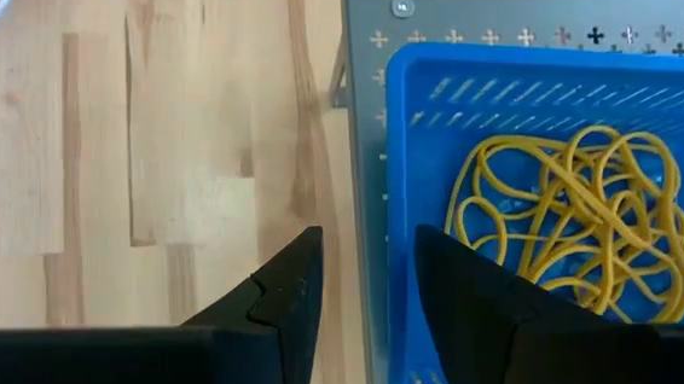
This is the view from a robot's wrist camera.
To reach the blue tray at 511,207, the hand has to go right.
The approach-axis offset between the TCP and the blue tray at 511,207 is 1.8 inches.
